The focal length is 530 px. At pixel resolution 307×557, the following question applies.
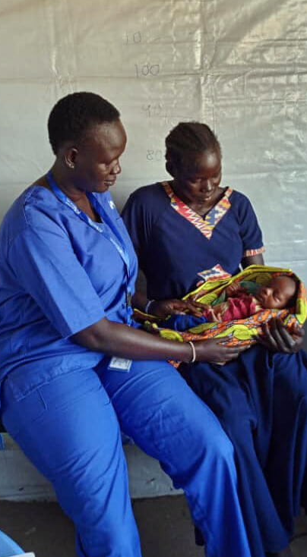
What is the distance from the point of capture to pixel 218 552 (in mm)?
1429

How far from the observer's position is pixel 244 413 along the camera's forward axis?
5.09ft

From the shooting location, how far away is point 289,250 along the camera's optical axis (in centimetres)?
248

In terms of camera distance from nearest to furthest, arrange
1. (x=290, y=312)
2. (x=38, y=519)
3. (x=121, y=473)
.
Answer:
(x=121, y=473), (x=290, y=312), (x=38, y=519)

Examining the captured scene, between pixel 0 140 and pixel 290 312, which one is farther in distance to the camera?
pixel 0 140

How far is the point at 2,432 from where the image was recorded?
1.69 m

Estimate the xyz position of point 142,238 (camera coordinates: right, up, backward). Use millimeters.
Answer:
(-41, 149, -1999)

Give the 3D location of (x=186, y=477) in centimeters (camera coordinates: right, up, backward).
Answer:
(9, -55, -145)

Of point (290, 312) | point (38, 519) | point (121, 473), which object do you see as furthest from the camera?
point (38, 519)

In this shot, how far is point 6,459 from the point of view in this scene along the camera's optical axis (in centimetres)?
208

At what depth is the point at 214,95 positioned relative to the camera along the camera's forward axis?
89.9 inches

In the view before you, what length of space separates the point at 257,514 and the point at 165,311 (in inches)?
29.0

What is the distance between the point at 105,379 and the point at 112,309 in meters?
0.21

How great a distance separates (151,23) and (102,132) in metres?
0.95

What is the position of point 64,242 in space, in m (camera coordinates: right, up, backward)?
(-0.24, 0.10, -1.46)

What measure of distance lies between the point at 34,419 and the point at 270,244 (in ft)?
4.78

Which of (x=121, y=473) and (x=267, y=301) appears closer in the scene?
(x=121, y=473)

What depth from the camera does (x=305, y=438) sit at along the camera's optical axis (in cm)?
153

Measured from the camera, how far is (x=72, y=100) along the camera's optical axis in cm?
153

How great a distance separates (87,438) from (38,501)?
0.96m

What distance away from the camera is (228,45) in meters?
2.25

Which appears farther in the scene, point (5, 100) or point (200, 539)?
point (5, 100)

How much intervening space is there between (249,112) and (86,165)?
1088 mm
